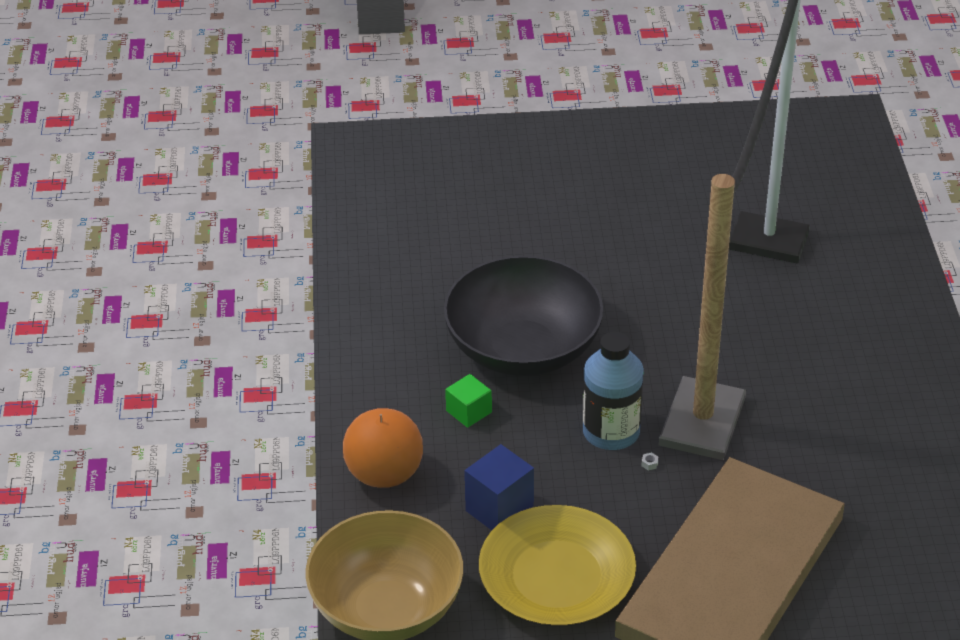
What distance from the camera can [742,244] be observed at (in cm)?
239.9

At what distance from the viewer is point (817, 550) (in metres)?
2.042

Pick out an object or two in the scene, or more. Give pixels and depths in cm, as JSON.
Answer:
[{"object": "box", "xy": [733, 560], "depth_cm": 202.4}, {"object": "block", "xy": [468, 400], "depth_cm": 218.2}]

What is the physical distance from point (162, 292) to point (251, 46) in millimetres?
701

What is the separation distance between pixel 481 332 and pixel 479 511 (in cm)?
27.9

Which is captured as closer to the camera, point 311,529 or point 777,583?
point 777,583

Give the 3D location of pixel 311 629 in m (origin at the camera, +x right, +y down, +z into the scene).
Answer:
(-0.232, 0.426, 2.820)

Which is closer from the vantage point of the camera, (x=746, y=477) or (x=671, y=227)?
(x=746, y=477)

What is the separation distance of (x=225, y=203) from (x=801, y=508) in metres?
1.672

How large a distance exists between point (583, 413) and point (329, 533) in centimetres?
32.3

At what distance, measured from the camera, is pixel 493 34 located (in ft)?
12.710

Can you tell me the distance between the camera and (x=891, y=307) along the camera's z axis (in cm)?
233.4

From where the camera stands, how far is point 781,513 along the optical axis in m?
2.069

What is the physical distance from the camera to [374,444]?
6.847ft

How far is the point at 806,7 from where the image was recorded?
392.8 cm

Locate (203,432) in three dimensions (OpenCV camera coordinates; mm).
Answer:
(-419, 171, 3104)

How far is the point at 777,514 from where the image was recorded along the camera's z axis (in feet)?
6.786

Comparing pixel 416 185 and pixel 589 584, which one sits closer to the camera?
pixel 589 584
